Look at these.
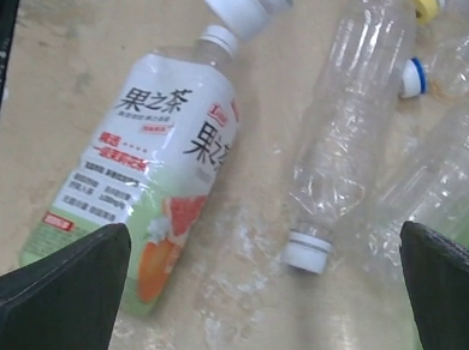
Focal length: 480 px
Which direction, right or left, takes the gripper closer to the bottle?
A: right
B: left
B: left

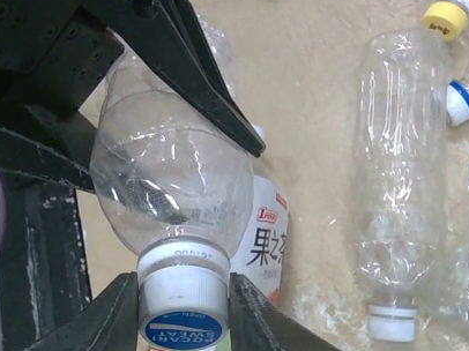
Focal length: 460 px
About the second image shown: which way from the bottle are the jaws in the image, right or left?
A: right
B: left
B: left

